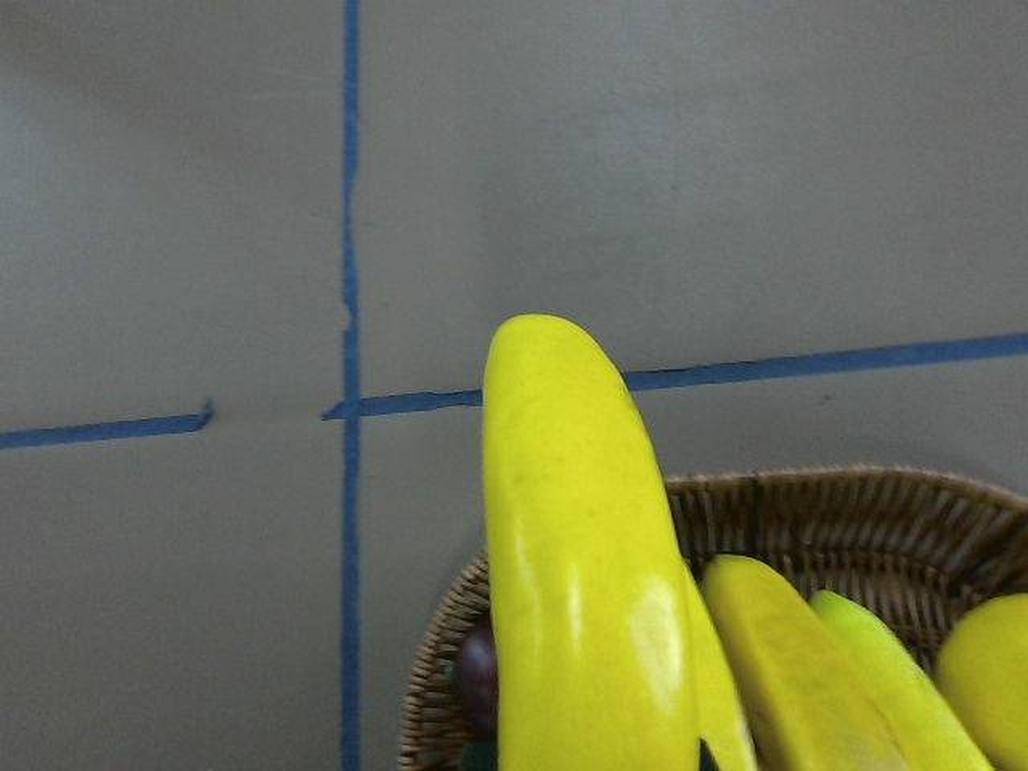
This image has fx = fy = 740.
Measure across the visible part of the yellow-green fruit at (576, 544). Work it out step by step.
Physical span ≈ 3.6 cm
Edge pixels: (489, 549), (675, 539)
Span in the image = √((675 - 489)² + (549 - 539)²) = 186 px
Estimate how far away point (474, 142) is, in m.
0.425
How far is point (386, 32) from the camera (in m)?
0.455
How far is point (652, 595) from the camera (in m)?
0.129
